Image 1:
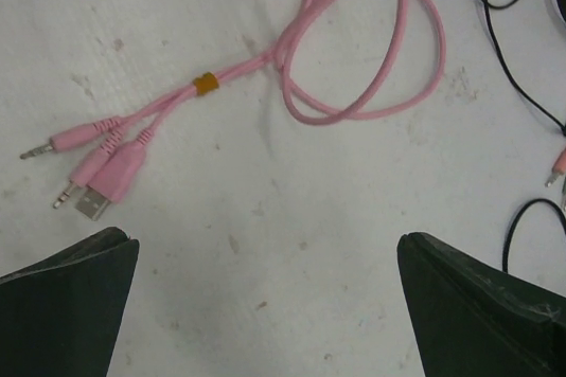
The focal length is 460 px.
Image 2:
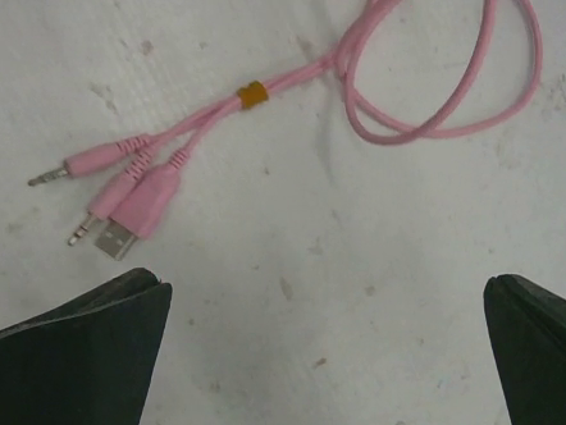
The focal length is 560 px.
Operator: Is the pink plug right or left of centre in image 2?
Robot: Left.
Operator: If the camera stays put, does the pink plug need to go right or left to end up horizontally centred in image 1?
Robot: Right.
